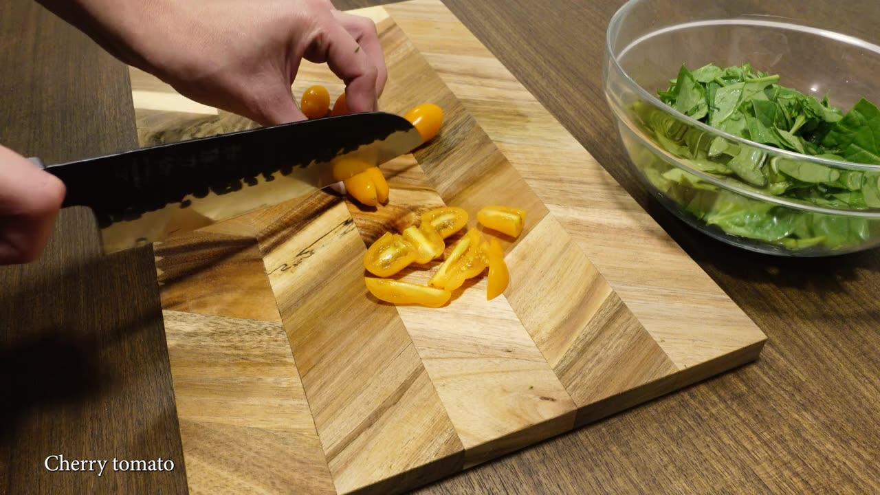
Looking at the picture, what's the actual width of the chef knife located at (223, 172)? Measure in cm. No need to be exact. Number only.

4

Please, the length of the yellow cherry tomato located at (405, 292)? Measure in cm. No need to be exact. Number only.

4

